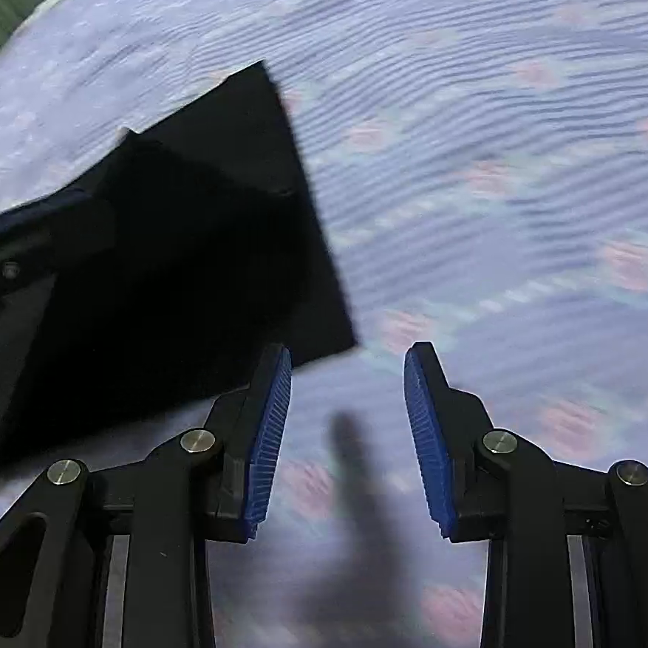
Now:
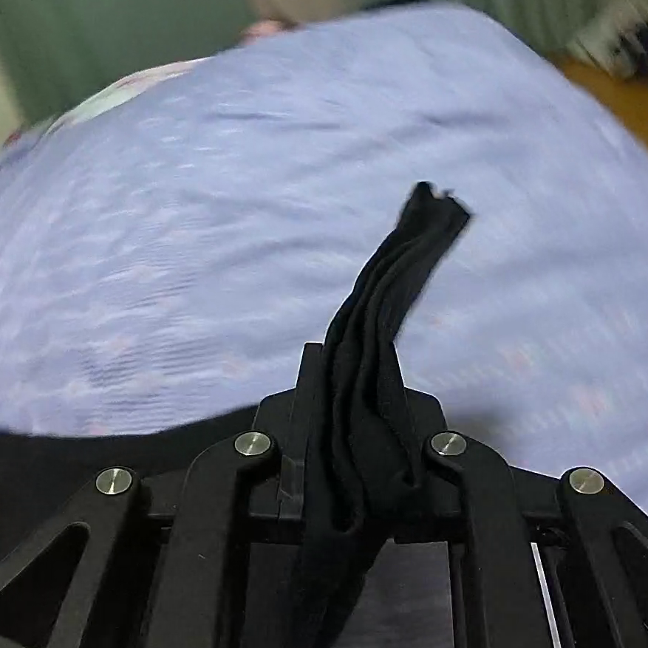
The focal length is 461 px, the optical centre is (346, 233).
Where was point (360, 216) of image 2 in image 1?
[185, 10]
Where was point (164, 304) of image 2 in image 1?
[28, 135]
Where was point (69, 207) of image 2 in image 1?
out of view
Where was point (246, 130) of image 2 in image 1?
out of view
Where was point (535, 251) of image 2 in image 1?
out of view
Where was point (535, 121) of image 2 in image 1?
out of view
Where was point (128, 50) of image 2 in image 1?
out of view
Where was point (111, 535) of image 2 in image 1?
on the gripper
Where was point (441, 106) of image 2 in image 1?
out of view
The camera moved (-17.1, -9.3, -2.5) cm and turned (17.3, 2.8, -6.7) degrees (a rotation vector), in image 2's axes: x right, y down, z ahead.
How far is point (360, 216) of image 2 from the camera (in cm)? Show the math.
In image 1: (185, 10)
Lens distortion: too large to triangulate
Depth by eye ≈ 45.4 cm
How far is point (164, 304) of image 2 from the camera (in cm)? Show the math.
In image 1: (28, 135)
Lens distortion: too large to triangulate
Depth by eye ≈ 42.0 cm
